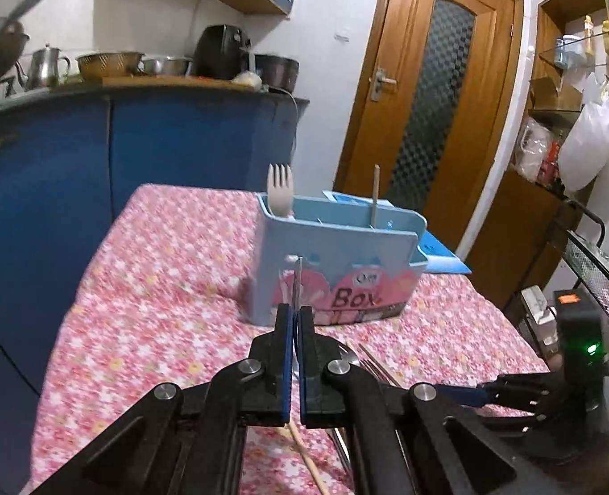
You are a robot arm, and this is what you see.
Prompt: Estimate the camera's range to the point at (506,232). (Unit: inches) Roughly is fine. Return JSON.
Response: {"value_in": 42}

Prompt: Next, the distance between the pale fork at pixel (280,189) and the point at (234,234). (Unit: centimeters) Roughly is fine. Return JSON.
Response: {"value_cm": 16}

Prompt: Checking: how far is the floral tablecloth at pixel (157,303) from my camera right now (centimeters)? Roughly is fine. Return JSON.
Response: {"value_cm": 25}

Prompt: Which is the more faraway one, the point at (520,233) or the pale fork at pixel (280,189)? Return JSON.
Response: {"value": "point at (520,233)"}

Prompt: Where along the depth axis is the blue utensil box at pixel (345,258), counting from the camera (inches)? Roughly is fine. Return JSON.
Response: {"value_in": 9}

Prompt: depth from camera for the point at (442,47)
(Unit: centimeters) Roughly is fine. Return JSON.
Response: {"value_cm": 101}

